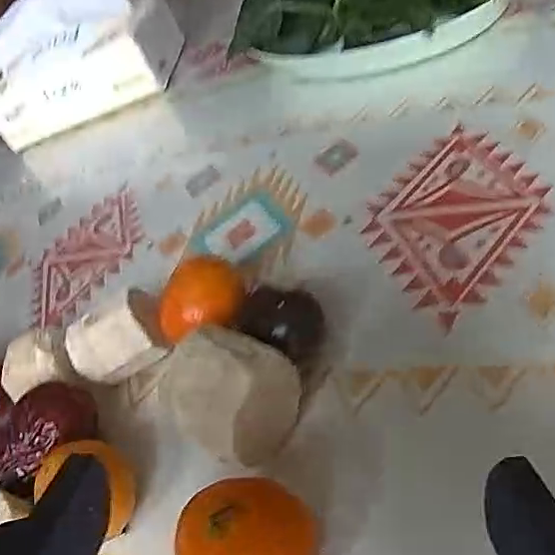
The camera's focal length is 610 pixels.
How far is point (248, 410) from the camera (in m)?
0.16
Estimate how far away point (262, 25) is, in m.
0.33
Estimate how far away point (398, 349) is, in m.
0.19
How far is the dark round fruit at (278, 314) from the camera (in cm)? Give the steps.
Actual size ≈ 2.8 cm
Opposite edges: (248, 296), (323, 342)
Size in pixels = √((323 − 248)² + (342 − 296)²) = 88 px
Distance = focal length × actual size ÷ size in pixels = 610 × 2.8 ÷ 88 = 19.4 cm
